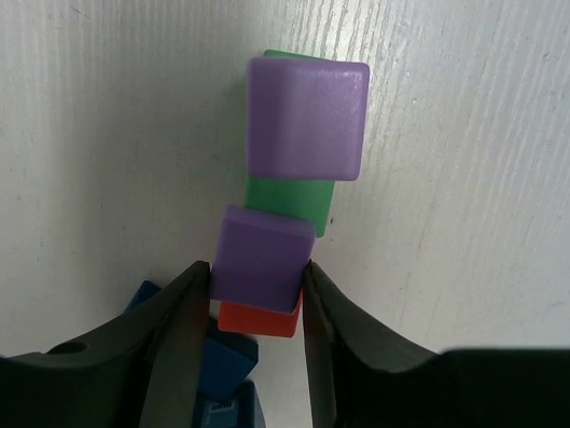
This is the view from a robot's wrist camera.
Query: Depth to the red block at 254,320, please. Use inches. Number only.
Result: 6.2
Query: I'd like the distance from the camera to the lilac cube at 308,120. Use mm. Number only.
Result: 106
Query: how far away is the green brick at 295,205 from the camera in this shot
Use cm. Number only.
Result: 14.2
